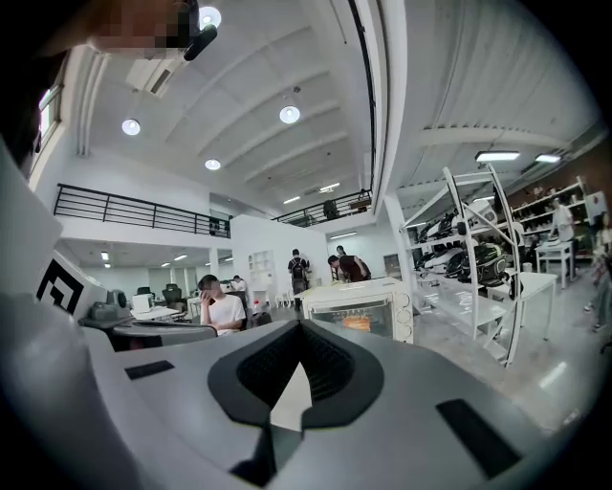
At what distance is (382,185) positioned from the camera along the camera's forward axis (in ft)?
8.441

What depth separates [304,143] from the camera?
166.49 inches

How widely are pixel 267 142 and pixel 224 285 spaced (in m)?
4.689

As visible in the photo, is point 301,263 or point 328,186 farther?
point 328,186

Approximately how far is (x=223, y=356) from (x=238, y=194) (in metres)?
6.284

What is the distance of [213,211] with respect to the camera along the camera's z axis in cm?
483.7

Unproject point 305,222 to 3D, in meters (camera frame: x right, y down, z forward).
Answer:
(0.080, -0.974, 5.537)

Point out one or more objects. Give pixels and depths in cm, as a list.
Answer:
- toaster oven (359,311): 51.7 cm

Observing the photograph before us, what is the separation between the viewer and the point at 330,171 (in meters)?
5.369

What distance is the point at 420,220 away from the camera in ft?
6.471

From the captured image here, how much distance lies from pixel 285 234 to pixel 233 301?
116.90 inches

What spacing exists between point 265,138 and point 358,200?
3905mm

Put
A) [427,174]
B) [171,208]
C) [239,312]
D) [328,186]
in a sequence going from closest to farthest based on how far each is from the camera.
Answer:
[239,312] → [427,174] → [171,208] → [328,186]

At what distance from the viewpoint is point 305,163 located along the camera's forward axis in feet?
17.094

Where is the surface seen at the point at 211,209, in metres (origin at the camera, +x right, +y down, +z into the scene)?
(-3.469, -1.453, 4.798)

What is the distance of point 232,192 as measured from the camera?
516.5 centimetres

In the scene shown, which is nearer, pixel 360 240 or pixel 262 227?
pixel 262 227

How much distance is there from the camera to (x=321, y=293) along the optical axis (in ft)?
2.037
